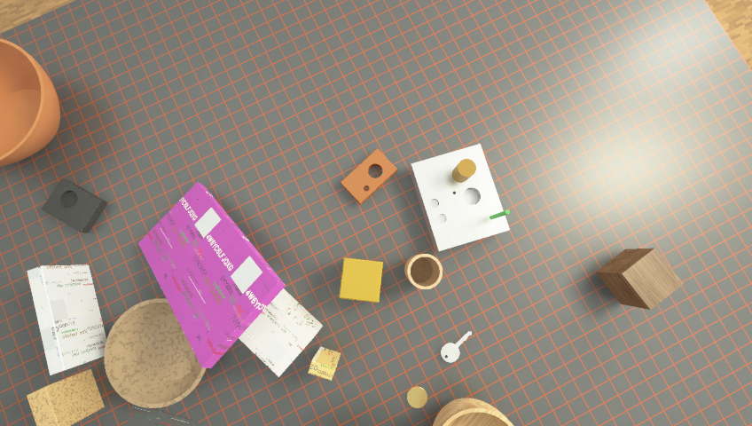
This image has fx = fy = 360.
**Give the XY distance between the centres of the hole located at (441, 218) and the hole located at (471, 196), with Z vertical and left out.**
4.8cm

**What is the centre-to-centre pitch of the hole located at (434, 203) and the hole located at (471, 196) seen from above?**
4.9cm

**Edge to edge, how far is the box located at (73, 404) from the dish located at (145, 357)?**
3.6cm

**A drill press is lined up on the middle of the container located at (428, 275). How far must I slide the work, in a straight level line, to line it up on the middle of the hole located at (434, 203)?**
8.5cm

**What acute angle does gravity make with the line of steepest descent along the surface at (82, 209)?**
90°

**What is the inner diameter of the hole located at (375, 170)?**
1.9cm

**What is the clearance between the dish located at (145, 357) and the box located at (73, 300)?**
1.2cm

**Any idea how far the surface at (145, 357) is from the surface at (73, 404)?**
8.0cm

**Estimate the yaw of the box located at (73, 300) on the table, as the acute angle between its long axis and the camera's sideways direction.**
71°

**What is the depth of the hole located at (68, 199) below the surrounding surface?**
0.7cm

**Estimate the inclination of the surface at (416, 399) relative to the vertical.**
90°

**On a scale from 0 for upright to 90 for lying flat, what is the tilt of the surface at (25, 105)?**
90°

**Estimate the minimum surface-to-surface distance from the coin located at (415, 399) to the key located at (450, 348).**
4.4cm

